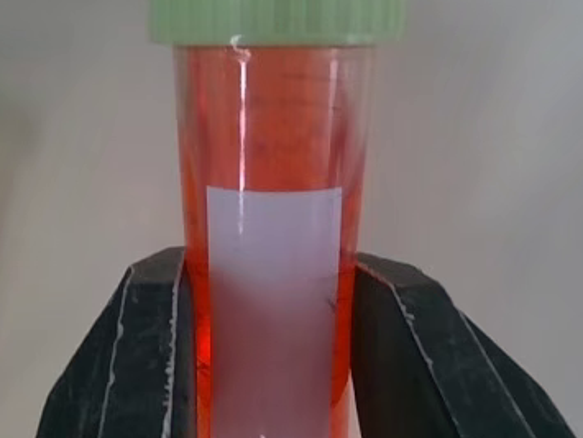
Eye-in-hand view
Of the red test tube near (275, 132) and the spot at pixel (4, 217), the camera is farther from the spot at pixel (4, 217).
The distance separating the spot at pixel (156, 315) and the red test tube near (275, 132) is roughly 0.027 metres.
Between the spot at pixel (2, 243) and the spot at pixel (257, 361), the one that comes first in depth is the spot at pixel (257, 361).
